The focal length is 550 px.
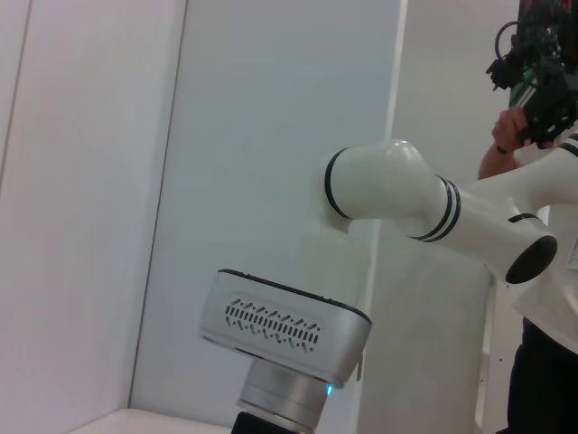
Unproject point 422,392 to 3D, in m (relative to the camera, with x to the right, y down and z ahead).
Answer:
(0.452, 0.564, 1.801)

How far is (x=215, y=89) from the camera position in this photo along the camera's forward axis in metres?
0.997

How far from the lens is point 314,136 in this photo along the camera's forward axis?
95.5cm

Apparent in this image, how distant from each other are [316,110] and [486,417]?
50.85 inches

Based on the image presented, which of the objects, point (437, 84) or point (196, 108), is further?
point (437, 84)

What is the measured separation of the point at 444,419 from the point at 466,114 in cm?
107.1

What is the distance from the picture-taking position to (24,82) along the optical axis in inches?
25.10

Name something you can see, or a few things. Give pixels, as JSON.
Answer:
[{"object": "person", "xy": [510, 129]}]

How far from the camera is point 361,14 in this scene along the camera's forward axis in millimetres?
969

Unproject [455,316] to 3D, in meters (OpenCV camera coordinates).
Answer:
(0.570, 0.319, 1.828)

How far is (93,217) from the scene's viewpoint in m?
0.792

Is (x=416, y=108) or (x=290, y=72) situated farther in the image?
(x=416, y=108)

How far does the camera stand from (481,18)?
207.0cm

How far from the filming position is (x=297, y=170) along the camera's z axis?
953 millimetres

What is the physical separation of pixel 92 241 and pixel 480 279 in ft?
4.611

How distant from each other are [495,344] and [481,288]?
0.182 meters

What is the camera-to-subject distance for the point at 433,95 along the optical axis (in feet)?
6.787

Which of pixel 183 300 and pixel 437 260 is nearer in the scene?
pixel 183 300
